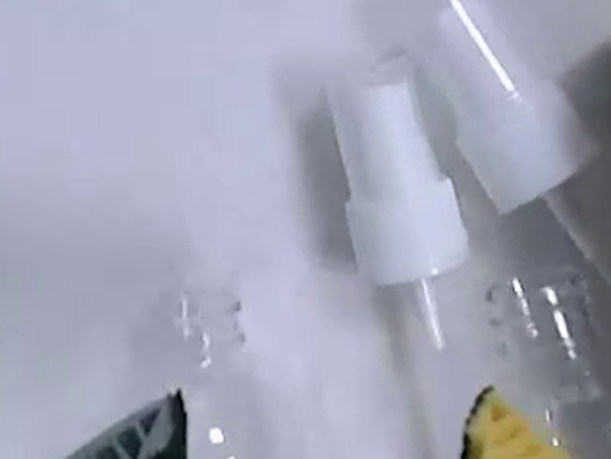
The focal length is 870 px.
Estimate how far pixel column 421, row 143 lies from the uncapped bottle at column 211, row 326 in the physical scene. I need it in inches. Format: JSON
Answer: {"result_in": 2.6}
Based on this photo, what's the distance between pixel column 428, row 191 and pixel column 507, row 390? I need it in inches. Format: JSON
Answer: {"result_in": 2.1}
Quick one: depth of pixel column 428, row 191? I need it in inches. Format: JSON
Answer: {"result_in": 7.6}
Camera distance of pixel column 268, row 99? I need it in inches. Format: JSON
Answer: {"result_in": 8.0}
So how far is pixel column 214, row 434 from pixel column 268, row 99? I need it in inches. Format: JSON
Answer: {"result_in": 3.2}
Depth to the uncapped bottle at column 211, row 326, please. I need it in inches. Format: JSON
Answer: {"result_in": 8.2}
